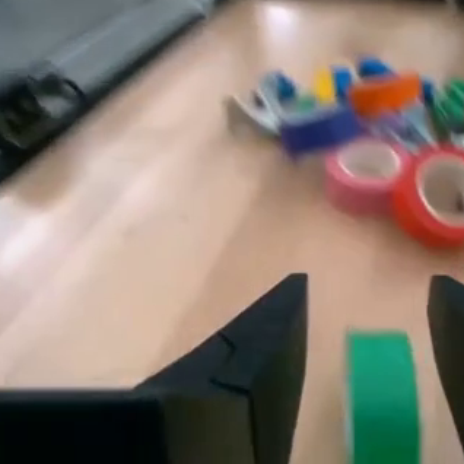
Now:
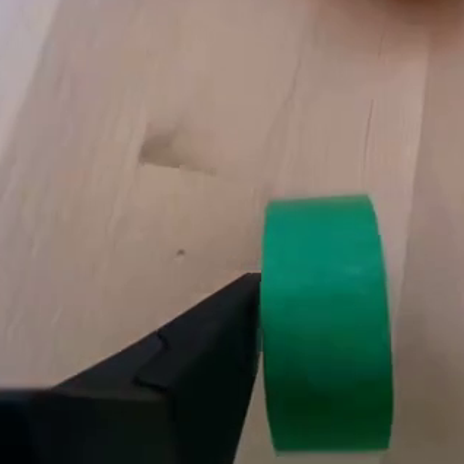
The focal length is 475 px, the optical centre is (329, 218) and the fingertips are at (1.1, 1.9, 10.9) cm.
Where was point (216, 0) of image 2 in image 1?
[319, 244]
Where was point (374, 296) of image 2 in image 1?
[407, 376]
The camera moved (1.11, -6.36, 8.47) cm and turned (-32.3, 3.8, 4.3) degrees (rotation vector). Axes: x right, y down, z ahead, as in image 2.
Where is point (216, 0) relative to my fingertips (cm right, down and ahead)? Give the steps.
In image 1: (319, 244)
Lens distortion: small
Corrected for the turn = (319, 244) rotated by (32.3, -3.8, -4.3) degrees = (274, -45)
Disparity in x = 274 - 216 = 58 px
Pixels from centre = 274 - 329 = -55 px
Depth = (focal length * move right - pixels from centre * move ahead) / disparity = (475 * 1.11 - (-55) * 8.47) / 58 = (527.25 - (-465.85)) / 58 = 993.1 / 58 = 17.1 cm
Right of the camera = (x - centre x) * depth / focal length = (216 - 329) * 17.1 / 475 = -4.1 cm
Down from the camera = (y - centre y) * depth / focal length = (0 - 218) * 17.1 / 475 = -7.8 cm
From the fingertips = (right, down, depth) - fingertips = (-4.1, -7.8, 17.1) - (1.1, 1.9, 10.9) = (-5.2, -9.7, 6.2) cm
Would closing now pinch that exact spot? no
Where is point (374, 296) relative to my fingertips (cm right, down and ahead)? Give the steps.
In image 1: (407, 376)
Lens distortion: small
Corrected for the turn = (407, 376) rotated by (32.3, -3.8, -4.3) degrees = (374, 95)
Disparity in y = 95 - 296 = -201 px
Pixels from centre = 95 - 218 = -123 px
Depth = (focal length * move down - pixels from centre * move ahead) / disparity = (475 * (-6.36) - (-123) * 8.47) / (-201) = (-3021 - (-1041.81)) / (-201) = -1979.19 / (-201) = 9.8 cm
Right of the camera = (x - centre x) * depth / focal length = (374 - 329) * 9.8 / 475 = 0.9 cm
Down from the camera = (y - centre y) * depth / focal length = (296 - 218) * 9.8 / 475 = 1.6 cm
From the fingertips = (right, down, depth) - fingertips = (0.9, 1.6, 9.8) - (1.1, 1.9, 10.9) = (-0.2, -0.3, -1.1) cm
Would closing now pinch that exact spot? yes
